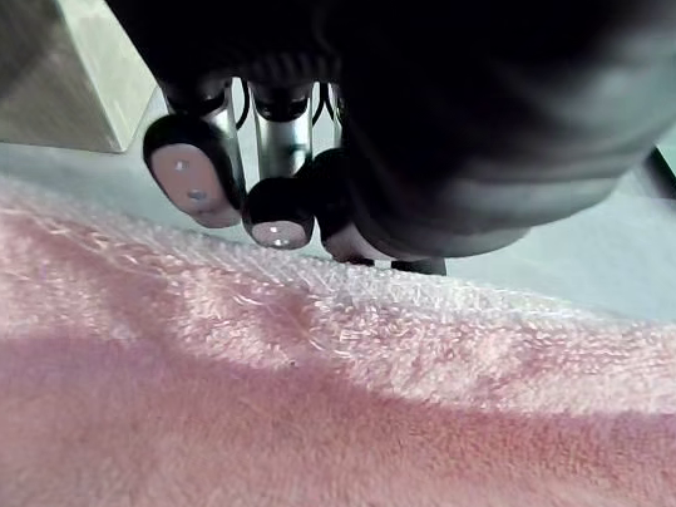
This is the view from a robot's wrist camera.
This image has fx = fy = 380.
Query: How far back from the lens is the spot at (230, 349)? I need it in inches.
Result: Around 6.0 in
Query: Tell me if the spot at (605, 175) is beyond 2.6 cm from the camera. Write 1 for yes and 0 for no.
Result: 1
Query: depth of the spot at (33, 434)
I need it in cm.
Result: Around 13.6 cm
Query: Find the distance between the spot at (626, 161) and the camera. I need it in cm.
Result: Around 6.0 cm
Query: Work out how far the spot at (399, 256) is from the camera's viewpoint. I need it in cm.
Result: Around 9.3 cm
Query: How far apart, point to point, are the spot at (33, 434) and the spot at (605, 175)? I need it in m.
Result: Around 0.186 m
